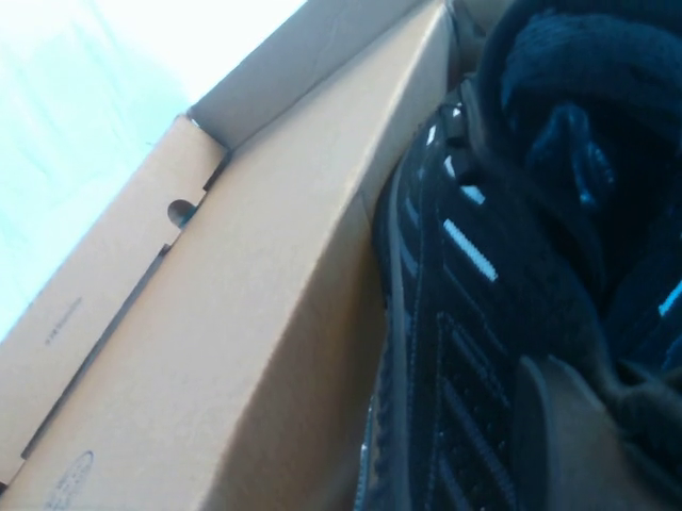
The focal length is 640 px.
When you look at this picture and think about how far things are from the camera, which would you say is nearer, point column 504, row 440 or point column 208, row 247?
point column 504, row 440
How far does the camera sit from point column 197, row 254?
31.1 cm
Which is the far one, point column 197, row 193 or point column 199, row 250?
point column 197, row 193
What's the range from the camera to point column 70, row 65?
33.2 cm
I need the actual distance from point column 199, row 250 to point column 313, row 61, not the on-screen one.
12.0 cm
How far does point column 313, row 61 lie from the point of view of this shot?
34.5 cm
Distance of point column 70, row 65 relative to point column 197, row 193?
9.4 cm
